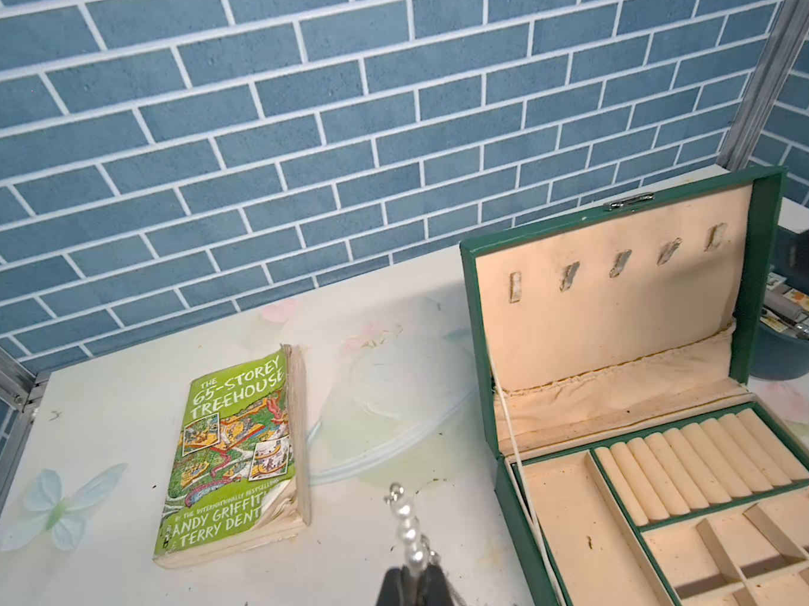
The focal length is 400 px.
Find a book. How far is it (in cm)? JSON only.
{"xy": [238, 502], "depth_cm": 35.7}
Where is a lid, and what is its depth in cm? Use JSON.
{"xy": [615, 297], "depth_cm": 31.1}
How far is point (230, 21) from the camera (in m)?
0.404
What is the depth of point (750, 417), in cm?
32.7
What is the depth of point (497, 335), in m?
0.287
